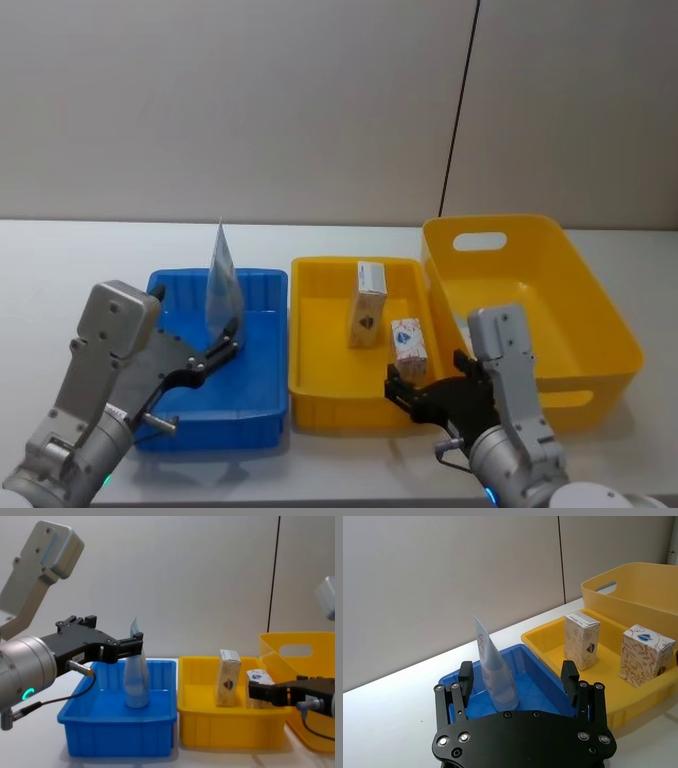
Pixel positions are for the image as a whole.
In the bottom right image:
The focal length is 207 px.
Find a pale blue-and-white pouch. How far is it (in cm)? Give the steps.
Location: (494, 669)
Endpoints: (481, 668), (503, 659)
Apparent size = sqrt((503 - 481)**2 + (668 - 659)**2) = 24 px
Physical size ~ 3.6 cm
Depth = focal length * physical size / apparent size = 207 * 3.6 / 24 = 31.1 cm
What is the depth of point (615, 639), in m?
0.423
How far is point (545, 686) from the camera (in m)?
0.362
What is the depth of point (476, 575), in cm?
49.0
